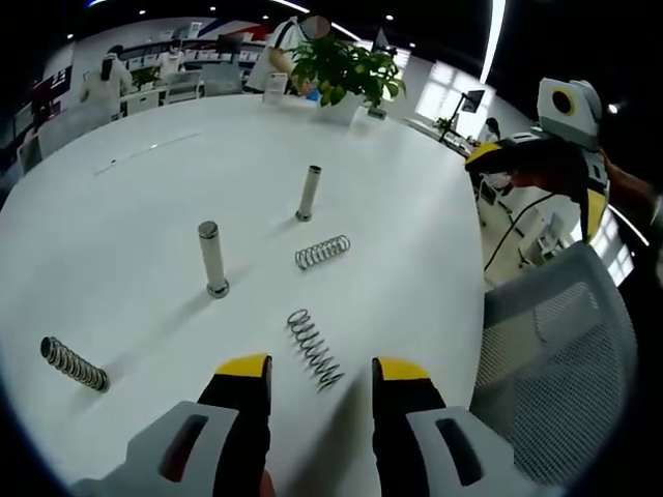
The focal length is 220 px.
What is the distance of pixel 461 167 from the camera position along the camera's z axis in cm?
86.5

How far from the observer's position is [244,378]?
76mm

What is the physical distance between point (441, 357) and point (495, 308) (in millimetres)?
134

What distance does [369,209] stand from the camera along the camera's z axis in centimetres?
27.3

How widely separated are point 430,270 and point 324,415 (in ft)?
0.600

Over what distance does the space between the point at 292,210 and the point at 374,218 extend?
10.0 centimetres

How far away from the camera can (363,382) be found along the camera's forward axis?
125 millimetres

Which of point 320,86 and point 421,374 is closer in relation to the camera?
point 421,374

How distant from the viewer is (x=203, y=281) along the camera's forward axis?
0.474 ft

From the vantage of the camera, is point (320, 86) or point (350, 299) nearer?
point (350, 299)

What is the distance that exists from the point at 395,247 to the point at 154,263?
0.235 metres

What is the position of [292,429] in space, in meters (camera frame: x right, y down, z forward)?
(-0.019, 0.096, 0.095)

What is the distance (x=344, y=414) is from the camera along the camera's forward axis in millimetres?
107

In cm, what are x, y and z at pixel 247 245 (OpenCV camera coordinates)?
(-6.8, -1.1, 17.9)

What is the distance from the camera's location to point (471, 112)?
66.59 inches

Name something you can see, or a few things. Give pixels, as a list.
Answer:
- grey mesh chair [559,342]

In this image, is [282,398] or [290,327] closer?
[282,398]

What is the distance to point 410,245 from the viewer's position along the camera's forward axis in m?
0.244
